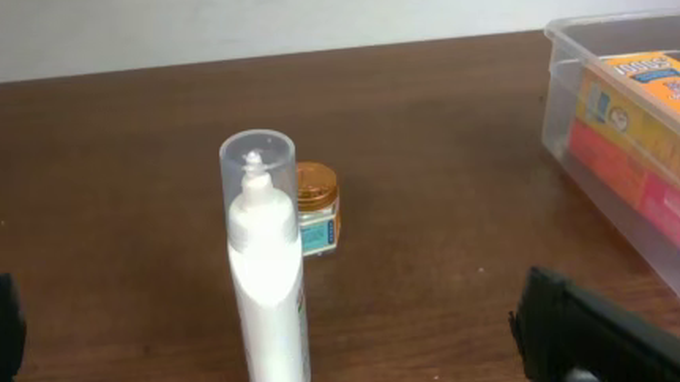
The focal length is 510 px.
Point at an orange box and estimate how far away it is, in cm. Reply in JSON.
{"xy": [676, 82], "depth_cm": 31.8}
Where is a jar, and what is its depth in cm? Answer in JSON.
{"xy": [317, 207], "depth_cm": 31.1}
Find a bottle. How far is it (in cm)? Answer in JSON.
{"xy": [265, 258], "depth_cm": 19.3}
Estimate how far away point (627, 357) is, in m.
0.07
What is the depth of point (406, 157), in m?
0.42
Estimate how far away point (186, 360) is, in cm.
27.7
